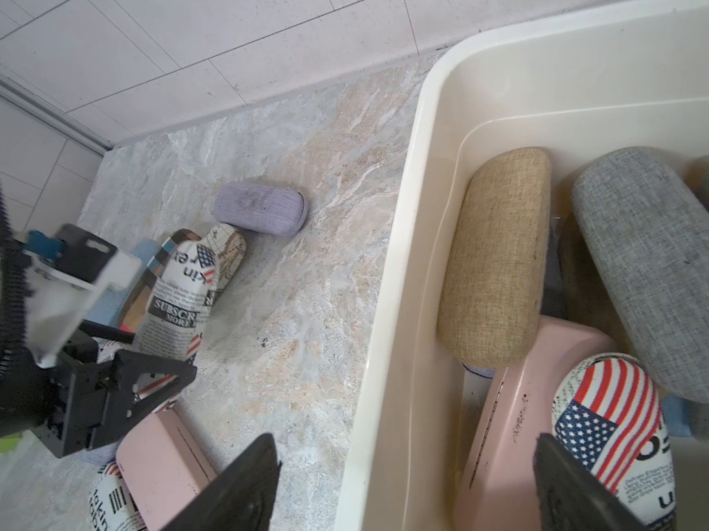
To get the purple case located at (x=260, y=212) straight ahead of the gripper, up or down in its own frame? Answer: down
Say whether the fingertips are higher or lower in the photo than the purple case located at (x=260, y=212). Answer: Lower.
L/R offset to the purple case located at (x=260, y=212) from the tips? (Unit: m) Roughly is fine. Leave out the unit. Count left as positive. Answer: +0.19
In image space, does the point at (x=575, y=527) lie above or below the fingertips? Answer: Below.
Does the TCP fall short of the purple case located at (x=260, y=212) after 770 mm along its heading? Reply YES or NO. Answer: NO.
